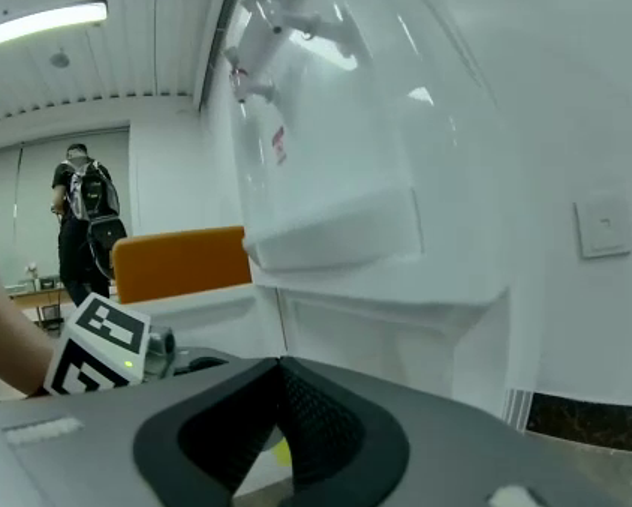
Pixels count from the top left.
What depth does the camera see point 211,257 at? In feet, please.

around 1.8 feet

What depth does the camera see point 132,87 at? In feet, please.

around 6.0 feet

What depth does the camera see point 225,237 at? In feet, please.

around 1.9 feet

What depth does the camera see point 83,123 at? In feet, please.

around 5.5 feet

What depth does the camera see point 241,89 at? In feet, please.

around 0.8 feet

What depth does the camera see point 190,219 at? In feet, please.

around 7.5 feet

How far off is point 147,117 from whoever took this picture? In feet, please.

around 6.9 feet

